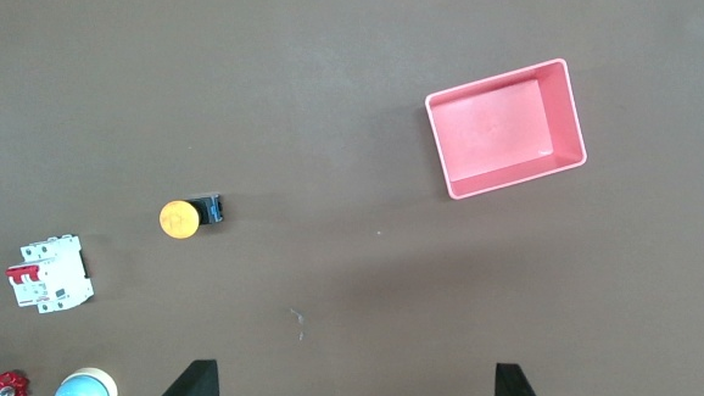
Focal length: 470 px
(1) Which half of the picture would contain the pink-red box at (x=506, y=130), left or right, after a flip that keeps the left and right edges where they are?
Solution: right
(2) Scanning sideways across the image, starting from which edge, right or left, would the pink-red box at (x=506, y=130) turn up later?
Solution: left
